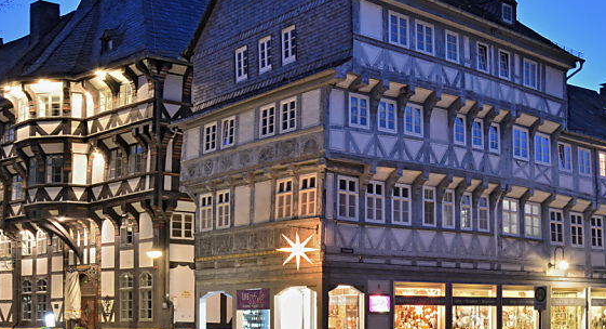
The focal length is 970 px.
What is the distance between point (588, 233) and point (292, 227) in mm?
13320

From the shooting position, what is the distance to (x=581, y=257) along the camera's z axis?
32993mm

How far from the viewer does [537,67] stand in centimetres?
3082

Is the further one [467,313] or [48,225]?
[48,225]

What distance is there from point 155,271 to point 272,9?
413 inches

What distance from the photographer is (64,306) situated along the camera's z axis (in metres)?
37.3

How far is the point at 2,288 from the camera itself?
42109 millimetres

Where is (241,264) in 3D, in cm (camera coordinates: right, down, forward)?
(-170, 277, 2702)

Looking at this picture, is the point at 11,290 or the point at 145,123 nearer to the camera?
the point at 145,123

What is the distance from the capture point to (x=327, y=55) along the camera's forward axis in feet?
82.2

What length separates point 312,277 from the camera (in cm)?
2412

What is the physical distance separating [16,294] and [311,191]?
20911 millimetres

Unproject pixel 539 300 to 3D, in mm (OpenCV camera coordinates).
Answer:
(4921, 2821, 19936)

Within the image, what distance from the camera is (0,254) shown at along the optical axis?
140 ft

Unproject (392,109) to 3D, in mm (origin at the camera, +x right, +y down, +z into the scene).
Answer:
(2400, -1460, 25890)

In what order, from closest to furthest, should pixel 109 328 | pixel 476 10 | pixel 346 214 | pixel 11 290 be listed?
pixel 346 214, pixel 476 10, pixel 109 328, pixel 11 290

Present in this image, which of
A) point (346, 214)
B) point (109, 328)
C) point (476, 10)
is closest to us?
point (346, 214)

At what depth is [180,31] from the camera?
117 feet

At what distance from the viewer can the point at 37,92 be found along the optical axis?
121 ft

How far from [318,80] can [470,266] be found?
25.1 feet

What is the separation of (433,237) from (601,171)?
33.4ft

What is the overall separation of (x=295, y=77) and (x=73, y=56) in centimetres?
1442
